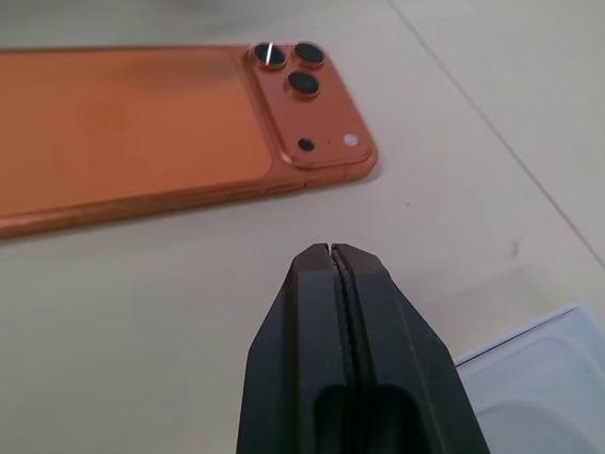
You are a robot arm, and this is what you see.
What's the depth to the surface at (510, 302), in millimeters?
around 160 mm

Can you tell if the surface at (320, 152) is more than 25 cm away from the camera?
no

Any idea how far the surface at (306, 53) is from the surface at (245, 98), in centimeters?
around 4.0 cm

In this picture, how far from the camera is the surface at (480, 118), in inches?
around 8.7 in

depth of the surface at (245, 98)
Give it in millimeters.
around 180 mm

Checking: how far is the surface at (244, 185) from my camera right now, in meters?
around 0.158 m

